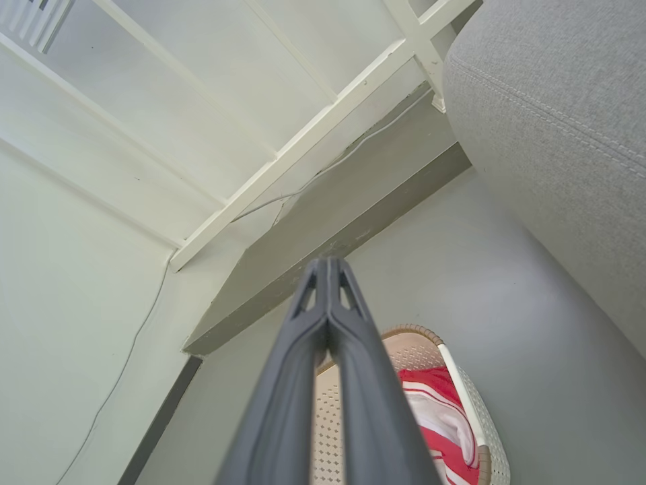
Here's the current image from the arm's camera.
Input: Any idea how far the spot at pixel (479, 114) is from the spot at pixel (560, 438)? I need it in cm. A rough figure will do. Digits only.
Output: 38
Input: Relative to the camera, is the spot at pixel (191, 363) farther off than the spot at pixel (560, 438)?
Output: yep
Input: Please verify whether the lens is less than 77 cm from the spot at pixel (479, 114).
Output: yep
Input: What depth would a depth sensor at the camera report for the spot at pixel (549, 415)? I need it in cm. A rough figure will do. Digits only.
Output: 40
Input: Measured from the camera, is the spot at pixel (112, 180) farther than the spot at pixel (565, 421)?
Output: yep
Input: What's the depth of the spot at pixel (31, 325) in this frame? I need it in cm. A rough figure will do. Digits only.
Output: 77
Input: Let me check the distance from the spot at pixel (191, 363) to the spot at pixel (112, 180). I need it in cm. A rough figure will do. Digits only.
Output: 59
